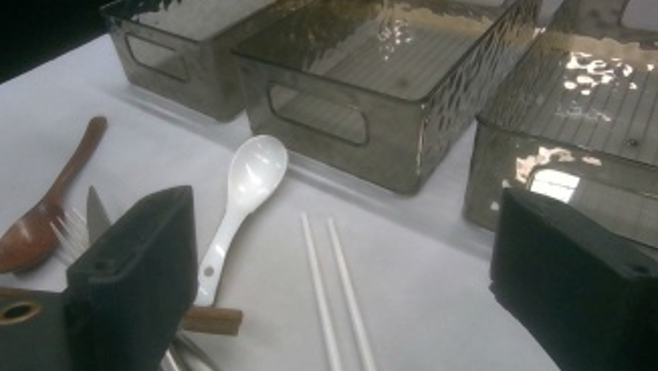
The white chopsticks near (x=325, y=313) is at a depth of 24.2 cm.
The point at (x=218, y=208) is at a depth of 30.7 cm.
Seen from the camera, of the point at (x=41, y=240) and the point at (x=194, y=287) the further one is the point at (x=41, y=240).
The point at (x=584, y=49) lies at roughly 41.9 cm from the camera.
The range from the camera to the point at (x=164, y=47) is 36.0 cm.
